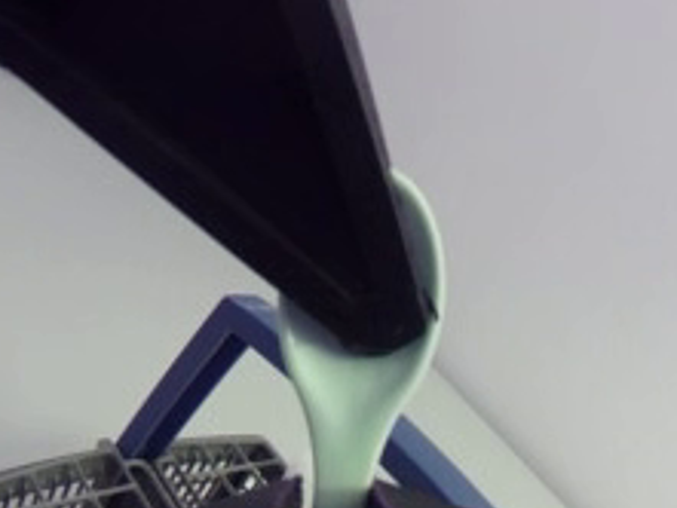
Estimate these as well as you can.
<question>Would you say the pale green plastic utensil at column 366, row 377 sits under 240 millimeters away from the camera? (Y/N)</question>
<answer>Y</answer>
<question>Would you say the spot at column 623, row 182 sits under 300 millimeters away from the camera? (Y/N)</question>
<answer>N</answer>
<question>Would you say the spot at column 568, row 84 sits under 1000 millimeters away from the camera? (Y/N)</question>
<answer>Y</answer>
